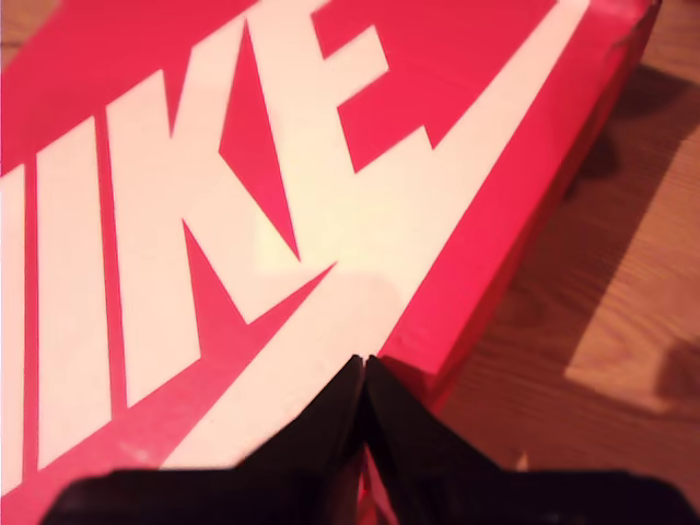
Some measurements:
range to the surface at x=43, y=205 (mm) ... 183
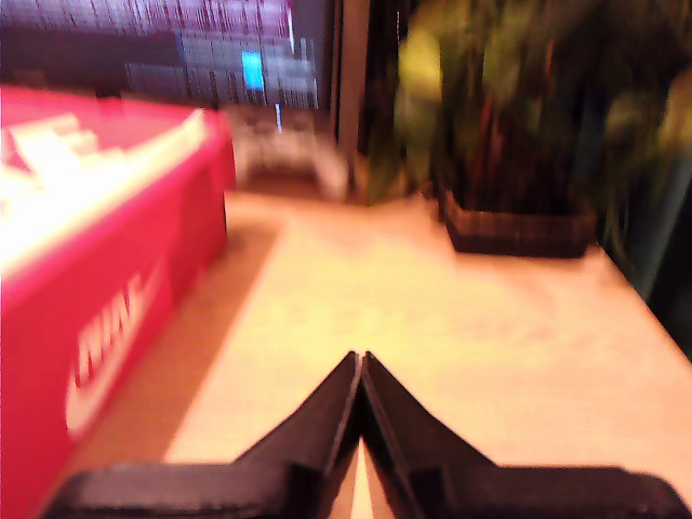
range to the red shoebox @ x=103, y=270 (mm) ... 256
